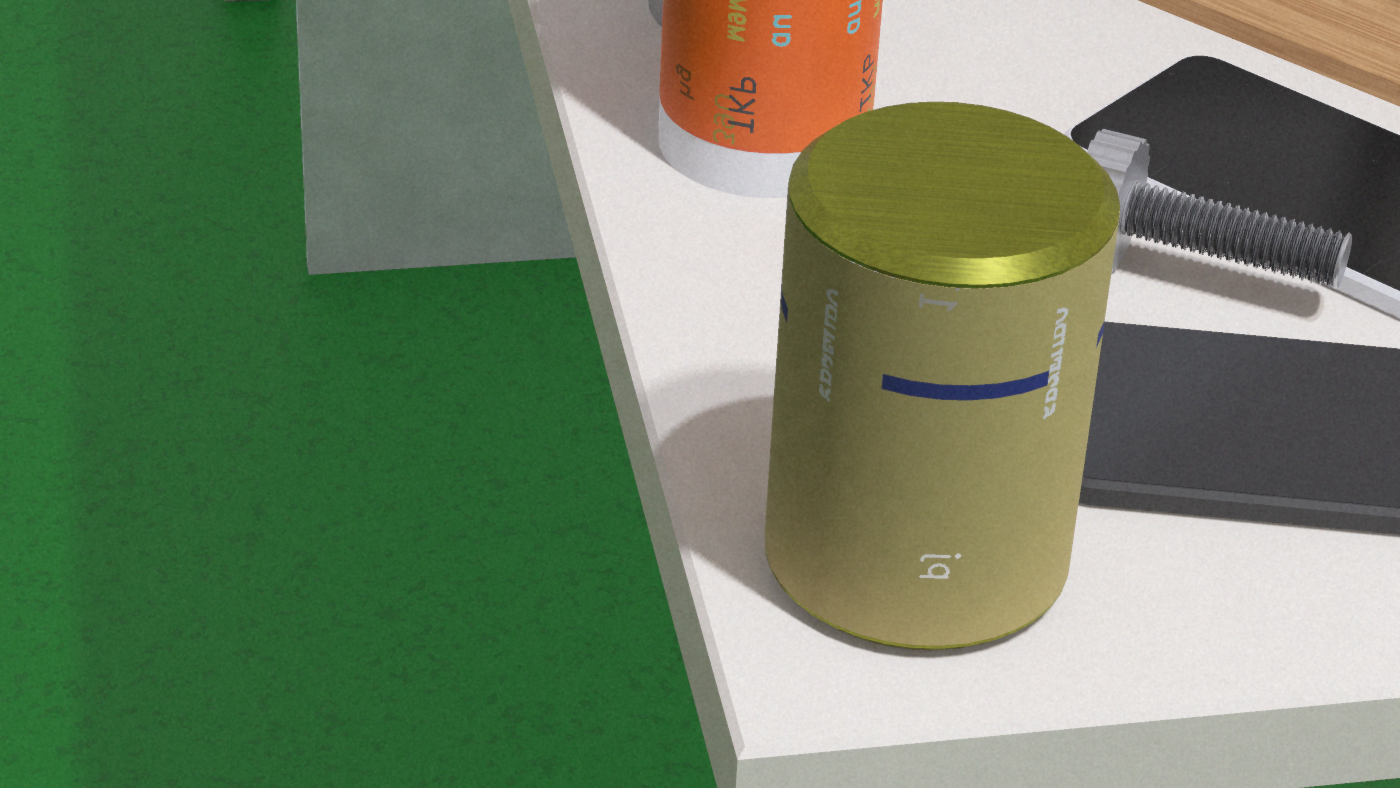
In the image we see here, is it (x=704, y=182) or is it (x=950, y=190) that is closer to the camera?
(x=950, y=190)

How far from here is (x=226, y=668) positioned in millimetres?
2049

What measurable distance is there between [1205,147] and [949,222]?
0.249m

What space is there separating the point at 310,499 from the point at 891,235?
62.25 inches

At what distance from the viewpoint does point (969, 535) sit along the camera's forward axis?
69.1 centimetres

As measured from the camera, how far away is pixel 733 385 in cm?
79.9

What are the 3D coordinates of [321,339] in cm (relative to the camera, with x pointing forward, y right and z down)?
(236.4, -29.3, -4.2)

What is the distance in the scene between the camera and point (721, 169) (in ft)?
2.860

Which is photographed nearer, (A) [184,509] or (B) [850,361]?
(B) [850,361]

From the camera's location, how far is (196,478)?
7.270ft

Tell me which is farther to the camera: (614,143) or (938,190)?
(614,143)

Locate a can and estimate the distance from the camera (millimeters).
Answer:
(936, 371), 664 millimeters

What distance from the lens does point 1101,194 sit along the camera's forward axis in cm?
67.4

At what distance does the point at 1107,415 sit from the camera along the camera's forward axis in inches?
30.73

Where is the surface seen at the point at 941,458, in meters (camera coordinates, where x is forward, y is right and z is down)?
(0.677, 0.054, 0.014)

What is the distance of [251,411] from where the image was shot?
2.285 m

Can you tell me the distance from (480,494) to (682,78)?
4.485ft

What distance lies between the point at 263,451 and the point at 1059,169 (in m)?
1.617
